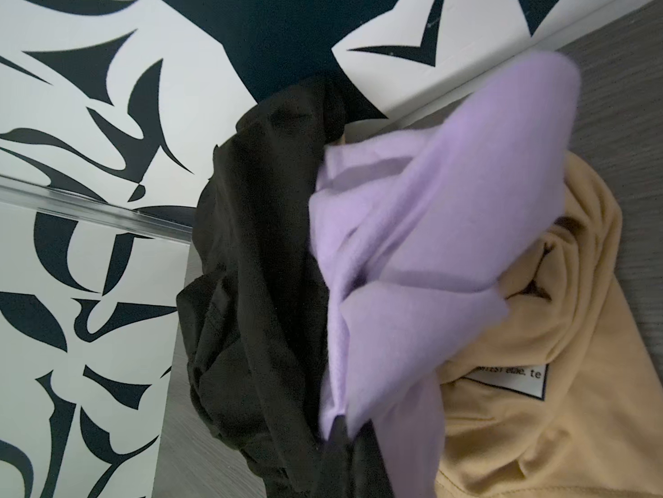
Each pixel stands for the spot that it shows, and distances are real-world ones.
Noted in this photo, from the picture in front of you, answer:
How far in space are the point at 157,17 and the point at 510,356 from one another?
311 mm

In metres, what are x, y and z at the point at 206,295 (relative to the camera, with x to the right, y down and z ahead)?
(-0.103, 0.037, 0.260)

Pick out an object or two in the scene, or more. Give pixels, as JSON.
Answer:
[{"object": "cloth", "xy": [429, 246]}]

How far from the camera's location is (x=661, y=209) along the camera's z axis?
12.3cm

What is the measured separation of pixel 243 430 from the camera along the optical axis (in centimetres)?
20.1

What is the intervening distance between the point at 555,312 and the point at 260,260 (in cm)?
17.0

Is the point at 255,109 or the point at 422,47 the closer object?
the point at 422,47

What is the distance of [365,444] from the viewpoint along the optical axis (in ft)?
0.25

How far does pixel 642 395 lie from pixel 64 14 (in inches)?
16.06

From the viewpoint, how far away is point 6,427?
19.41 inches

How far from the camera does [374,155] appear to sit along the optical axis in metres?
0.21

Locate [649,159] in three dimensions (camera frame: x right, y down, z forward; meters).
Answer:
(0.147, -0.039, 0.130)

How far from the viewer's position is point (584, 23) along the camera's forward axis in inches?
7.00

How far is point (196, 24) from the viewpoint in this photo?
236 mm

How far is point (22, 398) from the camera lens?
0.51 meters

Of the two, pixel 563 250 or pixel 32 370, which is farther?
pixel 32 370

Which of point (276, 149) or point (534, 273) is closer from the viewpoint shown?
point (534, 273)

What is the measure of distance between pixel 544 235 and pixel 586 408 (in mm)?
73
